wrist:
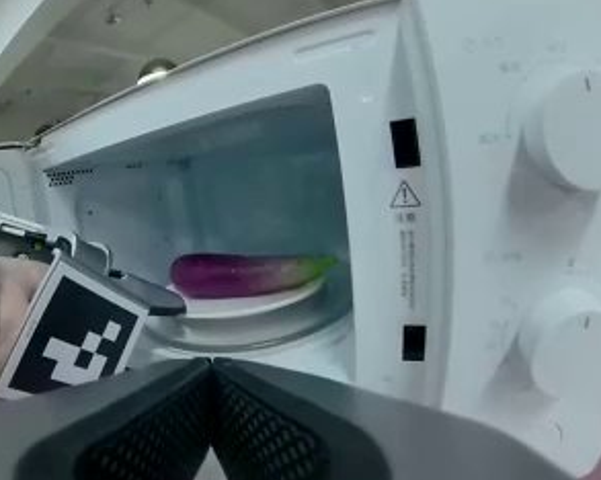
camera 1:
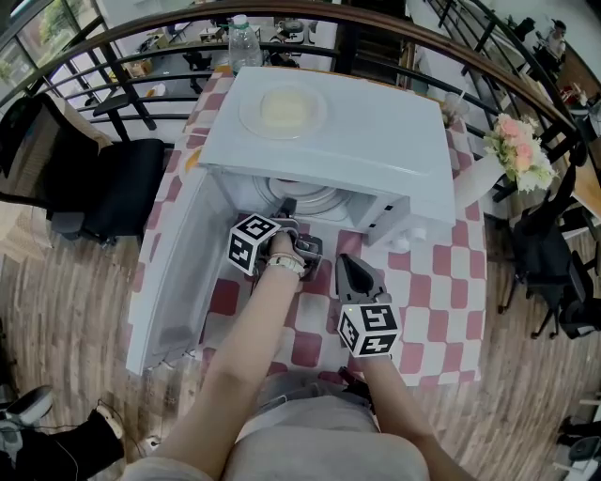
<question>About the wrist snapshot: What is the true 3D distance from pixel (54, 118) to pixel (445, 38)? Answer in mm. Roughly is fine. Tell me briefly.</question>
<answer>Measured in 3D, the distance from pixel (54, 118) to pixel (445, 38) is 5642 mm.</answer>
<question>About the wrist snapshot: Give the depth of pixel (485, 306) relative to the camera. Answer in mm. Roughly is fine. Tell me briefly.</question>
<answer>Along the camera's viewing axis, pixel (485, 306) is 125 mm out.</answer>
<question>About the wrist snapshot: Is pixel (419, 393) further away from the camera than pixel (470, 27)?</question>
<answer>Yes</answer>
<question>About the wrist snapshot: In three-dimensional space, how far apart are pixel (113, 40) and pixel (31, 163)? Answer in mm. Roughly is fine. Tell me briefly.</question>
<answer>The Euclidean distance from pixel (113, 40) to pixel (31, 163) measures 4134 mm.</answer>
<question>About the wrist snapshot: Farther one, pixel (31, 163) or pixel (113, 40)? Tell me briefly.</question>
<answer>Comparing how far pixel (31, 163) and pixel (113, 40) are from the camera, the farther is pixel (113, 40).</answer>
